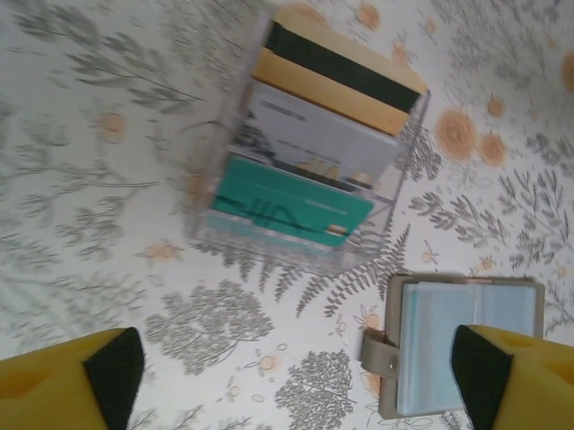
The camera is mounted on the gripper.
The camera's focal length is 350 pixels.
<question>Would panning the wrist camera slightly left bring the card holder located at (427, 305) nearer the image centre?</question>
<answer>no</answer>
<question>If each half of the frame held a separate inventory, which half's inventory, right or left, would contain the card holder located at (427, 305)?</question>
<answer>right</answer>
